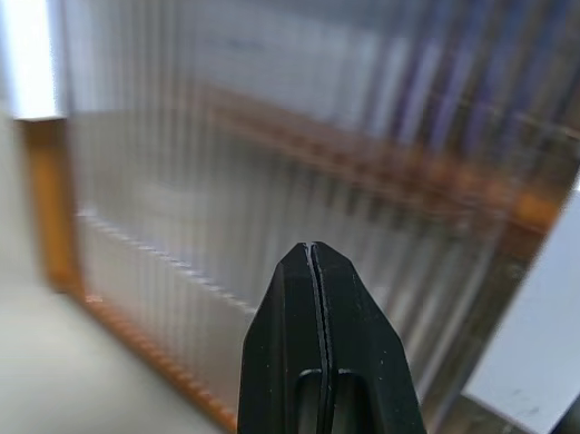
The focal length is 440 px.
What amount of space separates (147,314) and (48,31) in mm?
152

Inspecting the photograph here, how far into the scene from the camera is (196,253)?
192 millimetres

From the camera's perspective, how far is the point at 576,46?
0.088 m

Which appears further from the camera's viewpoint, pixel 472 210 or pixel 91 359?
pixel 91 359

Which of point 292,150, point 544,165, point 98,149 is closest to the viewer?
point 544,165

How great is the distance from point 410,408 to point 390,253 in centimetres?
6.3

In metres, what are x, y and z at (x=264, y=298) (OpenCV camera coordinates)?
(-0.005, 0.016, 0.087)

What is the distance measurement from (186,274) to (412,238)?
0.116 meters

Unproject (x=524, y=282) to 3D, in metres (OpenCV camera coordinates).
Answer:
(0.059, 0.016, 0.112)

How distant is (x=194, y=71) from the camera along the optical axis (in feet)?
0.563

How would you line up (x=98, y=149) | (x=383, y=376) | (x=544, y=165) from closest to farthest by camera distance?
(x=383, y=376) < (x=544, y=165) < (x=98, y=149)

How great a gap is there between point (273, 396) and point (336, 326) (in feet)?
0.056

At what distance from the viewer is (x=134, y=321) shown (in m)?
0.255

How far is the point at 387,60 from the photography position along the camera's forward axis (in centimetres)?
12.4

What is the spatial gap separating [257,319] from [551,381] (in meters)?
0.086

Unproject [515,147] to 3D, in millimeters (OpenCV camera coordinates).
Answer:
(55, -17, 110)

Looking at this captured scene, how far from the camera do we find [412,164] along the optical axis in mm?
130

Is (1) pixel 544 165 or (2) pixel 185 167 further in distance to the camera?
(2) pixel 185 167

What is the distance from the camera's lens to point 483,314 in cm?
12.5

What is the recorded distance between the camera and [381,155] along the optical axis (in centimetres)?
13.1

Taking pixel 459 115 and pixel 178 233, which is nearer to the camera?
pixel 459 115

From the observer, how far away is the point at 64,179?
241 mm

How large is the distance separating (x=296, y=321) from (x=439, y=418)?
0.076 meters
